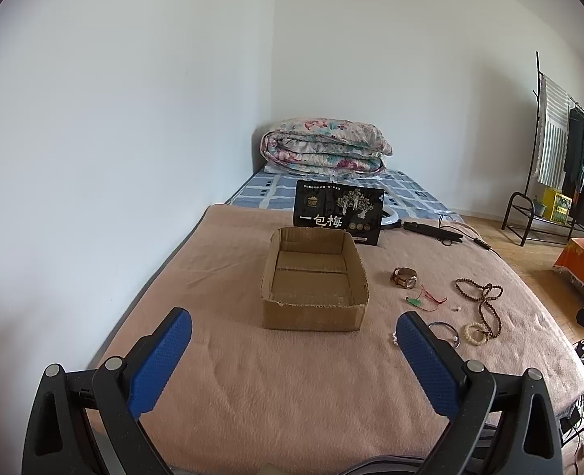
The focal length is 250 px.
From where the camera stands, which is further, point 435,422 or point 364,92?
point 364,92

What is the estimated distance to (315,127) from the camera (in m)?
1.272

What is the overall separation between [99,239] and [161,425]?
30.1 cm

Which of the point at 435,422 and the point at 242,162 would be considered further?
the point at 242,162

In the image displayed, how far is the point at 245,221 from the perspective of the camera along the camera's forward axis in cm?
75.6

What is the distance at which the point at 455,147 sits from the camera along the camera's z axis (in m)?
1.648

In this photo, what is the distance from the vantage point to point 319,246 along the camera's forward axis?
0.598m

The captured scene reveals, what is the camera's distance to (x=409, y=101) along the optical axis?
5.061 feet

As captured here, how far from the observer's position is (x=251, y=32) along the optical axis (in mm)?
938

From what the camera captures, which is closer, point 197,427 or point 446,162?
point 197,427

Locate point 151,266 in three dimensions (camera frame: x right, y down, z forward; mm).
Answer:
(-313, 65, 496)

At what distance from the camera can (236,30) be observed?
75.5 centimetres

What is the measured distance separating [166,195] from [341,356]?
0.508 meters

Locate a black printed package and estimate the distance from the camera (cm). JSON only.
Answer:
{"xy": [338, 216], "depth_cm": 65.7}

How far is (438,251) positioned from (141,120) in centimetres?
80.4

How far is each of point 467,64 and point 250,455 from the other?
8.145 feet

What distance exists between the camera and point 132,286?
0.426 m

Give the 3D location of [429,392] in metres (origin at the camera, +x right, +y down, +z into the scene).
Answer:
(0.054, 0.060, 0.073)
